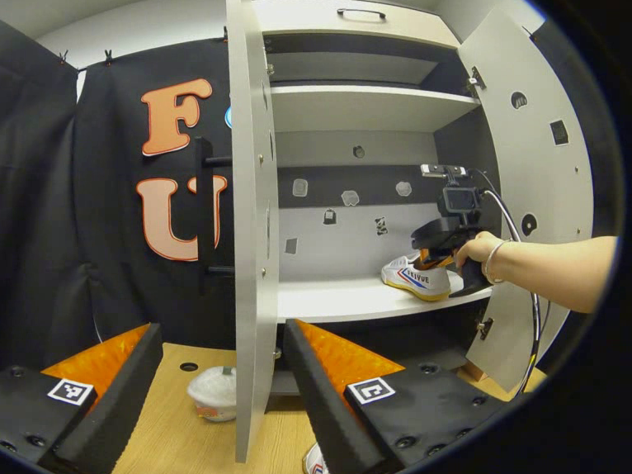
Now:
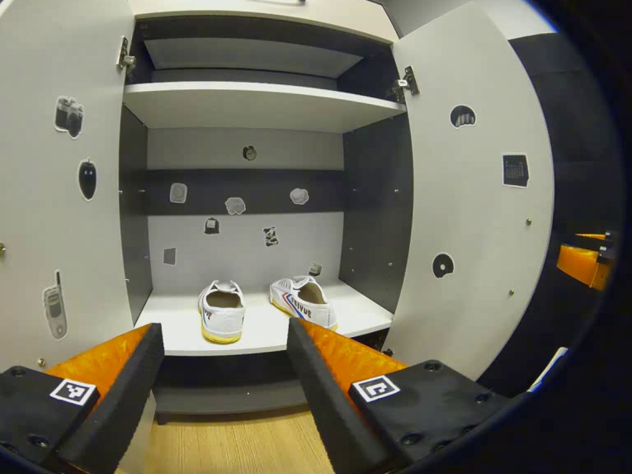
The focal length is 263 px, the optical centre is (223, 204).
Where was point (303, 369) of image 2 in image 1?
on the gripper
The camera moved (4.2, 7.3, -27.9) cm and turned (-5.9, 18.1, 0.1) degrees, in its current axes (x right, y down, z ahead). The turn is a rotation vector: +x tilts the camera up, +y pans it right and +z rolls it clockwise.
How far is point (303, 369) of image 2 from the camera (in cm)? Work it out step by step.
Same point in image 1: it moves with the camera, so can't triangulate
Depth ≈ 10.5 cm
